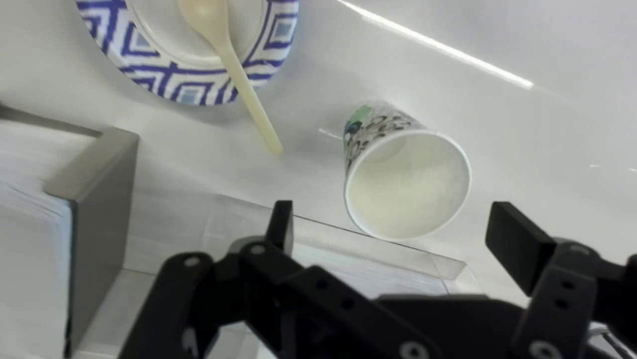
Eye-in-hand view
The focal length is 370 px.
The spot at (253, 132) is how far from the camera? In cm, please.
33.9 centimetres
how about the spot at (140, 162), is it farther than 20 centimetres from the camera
Yes
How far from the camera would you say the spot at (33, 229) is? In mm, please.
228 millimetres
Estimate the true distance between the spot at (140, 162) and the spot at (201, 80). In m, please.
0.113 metres
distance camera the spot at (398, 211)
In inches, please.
11.2 inches
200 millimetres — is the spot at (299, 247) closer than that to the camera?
No
